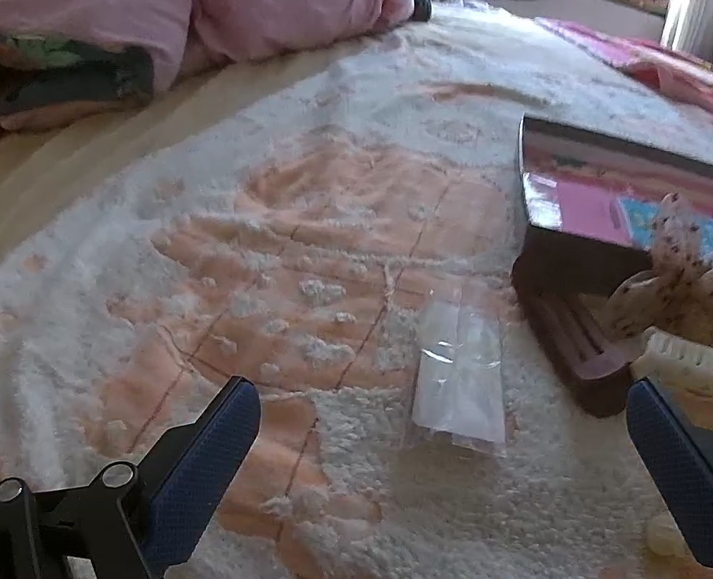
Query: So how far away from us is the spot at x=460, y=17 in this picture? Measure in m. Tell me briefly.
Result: In camera coordinates, the spot at x=460, y=17 has a depth of 1.221 m.
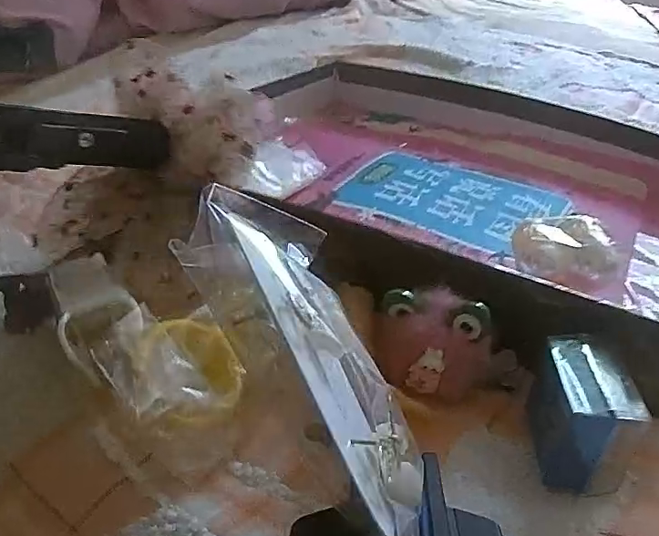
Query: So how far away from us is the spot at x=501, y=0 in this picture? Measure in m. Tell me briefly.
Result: In camera coordinates, the spot at x=501, y=0 has a depth of 1.112 m.
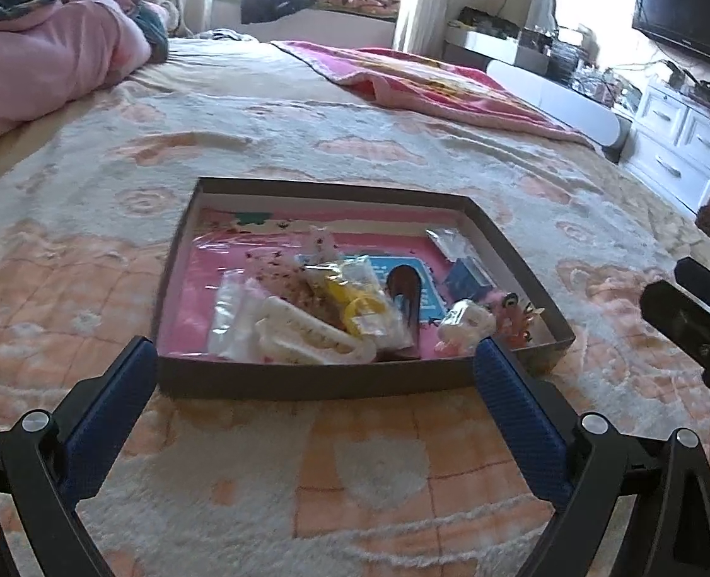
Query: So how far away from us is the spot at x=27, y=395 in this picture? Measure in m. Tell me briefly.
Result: In camera coordinates, the spot at x=27, y=395 has a depth of 0.175 m.
